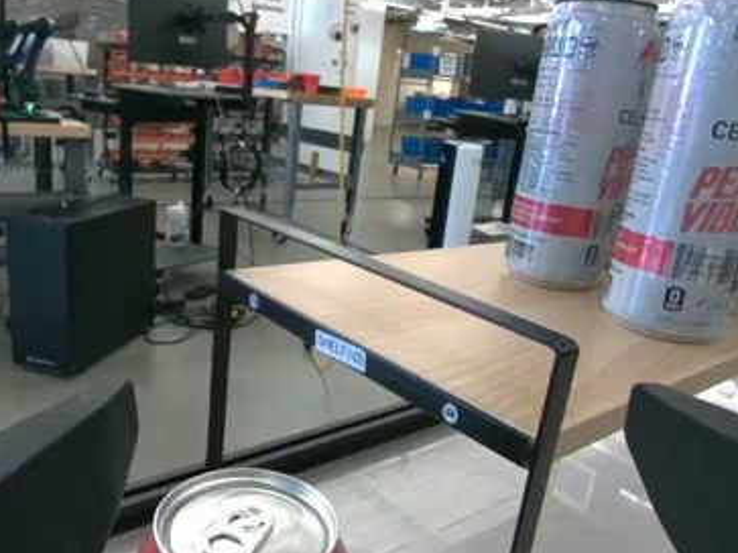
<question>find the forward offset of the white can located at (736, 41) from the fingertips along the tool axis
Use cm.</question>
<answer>22.1 centimeters</answer>
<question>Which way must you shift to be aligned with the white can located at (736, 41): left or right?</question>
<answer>Right</answer>
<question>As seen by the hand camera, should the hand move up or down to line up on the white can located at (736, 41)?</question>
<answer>Up</answer>
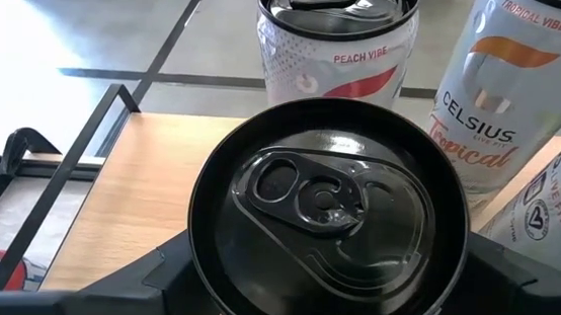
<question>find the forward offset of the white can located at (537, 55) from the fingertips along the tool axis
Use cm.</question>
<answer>2.2 centimeters</answer>
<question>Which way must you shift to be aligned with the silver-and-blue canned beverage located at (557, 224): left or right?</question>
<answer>Right</answer>
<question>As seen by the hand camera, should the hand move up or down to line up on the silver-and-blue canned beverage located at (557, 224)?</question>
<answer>Up</answer>
